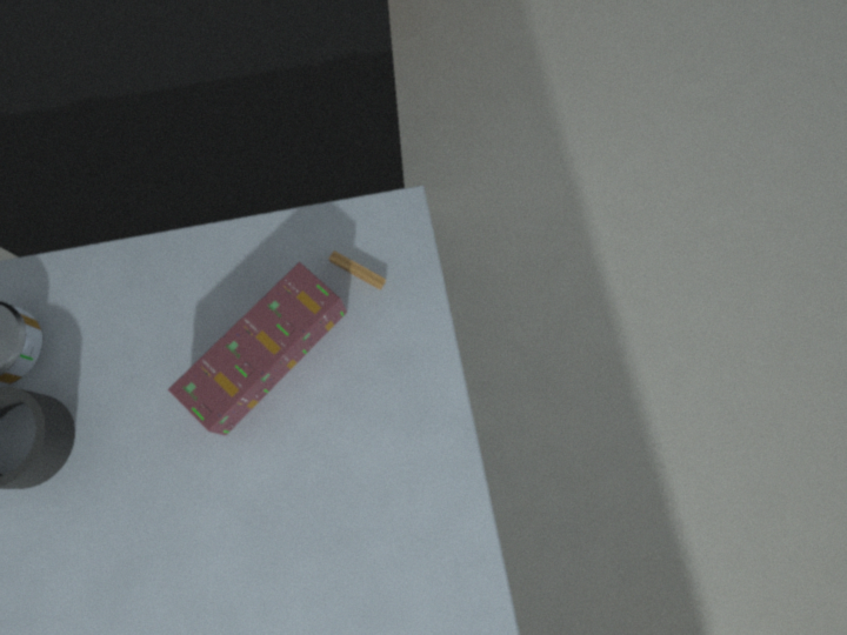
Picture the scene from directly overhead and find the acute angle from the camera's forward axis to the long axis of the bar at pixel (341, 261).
57°
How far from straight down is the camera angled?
16°
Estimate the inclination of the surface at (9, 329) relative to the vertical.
90°
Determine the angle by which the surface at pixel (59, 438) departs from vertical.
0°
